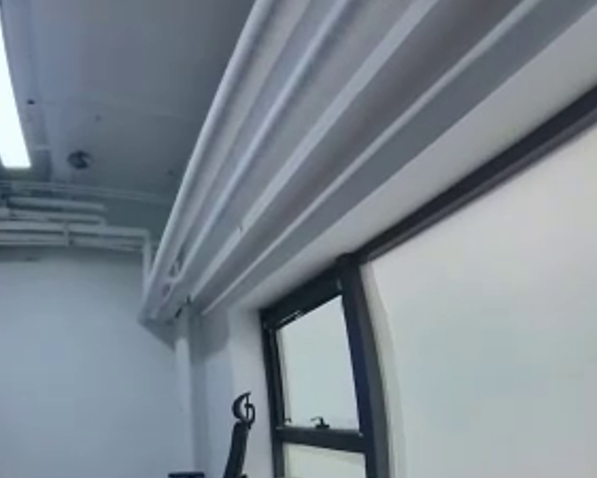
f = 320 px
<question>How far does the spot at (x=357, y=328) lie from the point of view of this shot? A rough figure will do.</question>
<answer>Around 1.5 m.</answer>
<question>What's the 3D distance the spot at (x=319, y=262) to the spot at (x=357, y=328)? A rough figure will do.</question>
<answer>Somewhere around 0.4 m.</answer>
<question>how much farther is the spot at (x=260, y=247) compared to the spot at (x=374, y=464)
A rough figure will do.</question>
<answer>Estimated 0.6 m.</answer>
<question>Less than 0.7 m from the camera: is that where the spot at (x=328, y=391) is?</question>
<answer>No</answer>
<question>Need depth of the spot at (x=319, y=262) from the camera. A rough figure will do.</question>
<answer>About 1.7 m.</answer>
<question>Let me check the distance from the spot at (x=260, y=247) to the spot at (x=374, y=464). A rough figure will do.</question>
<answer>My estimate is 1.3 m.</answer>
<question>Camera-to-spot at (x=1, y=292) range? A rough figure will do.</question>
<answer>2.2 m, roughly.</answer>
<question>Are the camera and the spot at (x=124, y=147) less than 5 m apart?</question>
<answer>Yes</answer>
